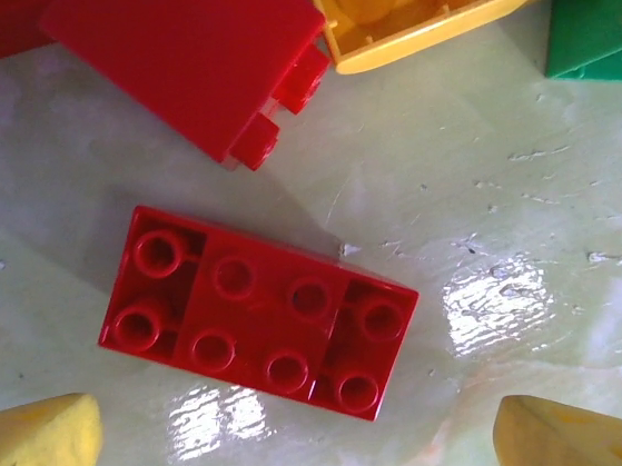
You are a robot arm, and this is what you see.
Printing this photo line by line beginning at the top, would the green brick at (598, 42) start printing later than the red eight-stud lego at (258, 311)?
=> no
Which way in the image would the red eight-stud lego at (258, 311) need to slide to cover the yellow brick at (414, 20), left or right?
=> right
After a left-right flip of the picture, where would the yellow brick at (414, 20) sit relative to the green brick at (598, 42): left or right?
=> right
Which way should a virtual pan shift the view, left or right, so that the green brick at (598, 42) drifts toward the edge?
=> left
